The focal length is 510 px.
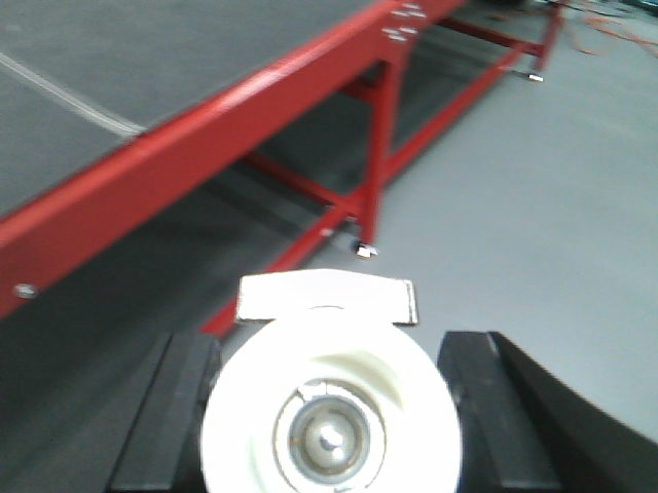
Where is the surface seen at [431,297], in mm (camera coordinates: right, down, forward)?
(289, 187, 1423)

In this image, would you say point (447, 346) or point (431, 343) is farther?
point (431, 343)

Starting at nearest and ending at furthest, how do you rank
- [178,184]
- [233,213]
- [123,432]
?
[123,432] → [178,184] → [233,213]

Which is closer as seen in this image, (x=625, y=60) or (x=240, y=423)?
(x=240, y=423)

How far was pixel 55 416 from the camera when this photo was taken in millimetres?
1180

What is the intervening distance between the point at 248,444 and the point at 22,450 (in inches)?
51.01

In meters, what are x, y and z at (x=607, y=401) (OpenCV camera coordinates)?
(0.668, 0.409, 1.235)

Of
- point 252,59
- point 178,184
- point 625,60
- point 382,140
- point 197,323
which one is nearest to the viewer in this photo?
point 178,184

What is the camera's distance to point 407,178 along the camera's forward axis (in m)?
1.753

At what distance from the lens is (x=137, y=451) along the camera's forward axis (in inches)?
3.54

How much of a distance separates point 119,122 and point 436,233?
3.563ft

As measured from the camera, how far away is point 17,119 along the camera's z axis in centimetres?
71.5

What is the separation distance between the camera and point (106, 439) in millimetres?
93

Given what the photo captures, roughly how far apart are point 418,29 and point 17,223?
2.623 ft

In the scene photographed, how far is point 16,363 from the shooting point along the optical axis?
1.271 m

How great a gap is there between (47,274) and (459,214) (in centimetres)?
128.0

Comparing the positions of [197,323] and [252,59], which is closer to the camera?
[252,59]

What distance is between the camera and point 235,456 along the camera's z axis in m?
0.095

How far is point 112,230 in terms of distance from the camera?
66.0cm

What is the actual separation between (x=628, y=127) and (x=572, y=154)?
0.315 metres

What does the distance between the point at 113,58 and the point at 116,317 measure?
761 millimetres

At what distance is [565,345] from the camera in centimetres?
133.2

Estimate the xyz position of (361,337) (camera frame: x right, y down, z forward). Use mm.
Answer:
(8, 24, 114)
